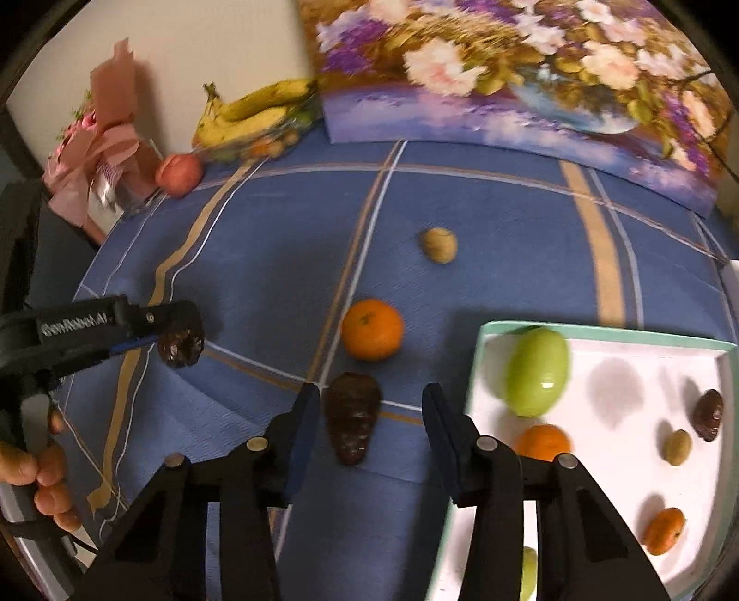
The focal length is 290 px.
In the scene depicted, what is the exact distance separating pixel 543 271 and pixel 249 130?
0.38 m

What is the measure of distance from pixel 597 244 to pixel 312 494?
0.29 metres

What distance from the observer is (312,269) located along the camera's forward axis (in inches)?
8.84

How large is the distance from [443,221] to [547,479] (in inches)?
7.98

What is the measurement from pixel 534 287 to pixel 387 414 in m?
0.14

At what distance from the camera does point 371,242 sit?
22.4cm

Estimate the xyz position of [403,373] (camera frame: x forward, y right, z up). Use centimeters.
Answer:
(17.4, 2.2, -3.5)

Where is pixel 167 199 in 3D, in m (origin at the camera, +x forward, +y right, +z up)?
(0.383, -0.360, 0.213)

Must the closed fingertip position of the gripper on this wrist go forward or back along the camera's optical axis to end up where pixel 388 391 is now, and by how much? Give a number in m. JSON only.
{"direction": "forward", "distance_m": 0.042}

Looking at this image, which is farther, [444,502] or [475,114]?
[475,114]

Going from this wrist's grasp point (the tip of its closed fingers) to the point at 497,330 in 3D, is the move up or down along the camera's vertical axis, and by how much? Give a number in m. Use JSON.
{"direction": "up", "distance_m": 0.029}

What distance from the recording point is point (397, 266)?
0.21 m

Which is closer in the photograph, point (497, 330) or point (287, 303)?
point (497, 330)

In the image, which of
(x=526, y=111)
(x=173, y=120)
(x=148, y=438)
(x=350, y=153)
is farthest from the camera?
(x=173, y=120)

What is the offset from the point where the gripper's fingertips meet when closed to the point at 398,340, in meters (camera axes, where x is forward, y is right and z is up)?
(0.040, 0.017, 0.022)

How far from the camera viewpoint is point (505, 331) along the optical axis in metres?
0.15

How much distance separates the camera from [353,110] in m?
0.28

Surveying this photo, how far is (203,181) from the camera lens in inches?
14.44

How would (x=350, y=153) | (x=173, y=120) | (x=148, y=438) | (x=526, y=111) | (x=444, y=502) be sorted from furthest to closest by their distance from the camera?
(x=173, y=120) > (x=350, y=153) > (x=526, y=111) > (x=148, y=438) > (x=444, y=502)

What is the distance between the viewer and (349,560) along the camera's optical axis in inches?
4.95

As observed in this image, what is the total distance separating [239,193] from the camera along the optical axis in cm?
30.9

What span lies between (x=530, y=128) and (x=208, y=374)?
0.41 m

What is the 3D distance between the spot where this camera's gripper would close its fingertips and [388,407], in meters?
0.04

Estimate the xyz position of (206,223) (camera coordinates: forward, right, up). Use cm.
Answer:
(29.7, -20.0, 11.7)

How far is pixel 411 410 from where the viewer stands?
6.44 inches

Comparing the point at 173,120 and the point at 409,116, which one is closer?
the point at 409,116

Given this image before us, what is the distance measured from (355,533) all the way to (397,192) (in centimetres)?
27.2
